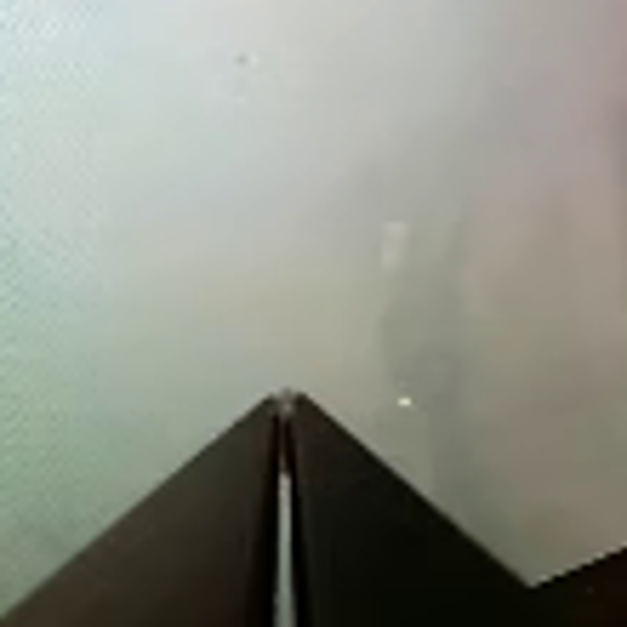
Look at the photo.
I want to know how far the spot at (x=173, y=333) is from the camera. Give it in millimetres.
300 millimetres

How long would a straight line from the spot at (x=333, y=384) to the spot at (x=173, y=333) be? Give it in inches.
1.8 inches

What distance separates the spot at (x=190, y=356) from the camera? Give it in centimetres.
30.3 centimetres

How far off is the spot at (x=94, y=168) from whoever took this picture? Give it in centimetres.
28.3 centimetres

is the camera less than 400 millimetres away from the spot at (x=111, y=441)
yes

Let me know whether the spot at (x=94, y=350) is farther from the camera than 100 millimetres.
yes

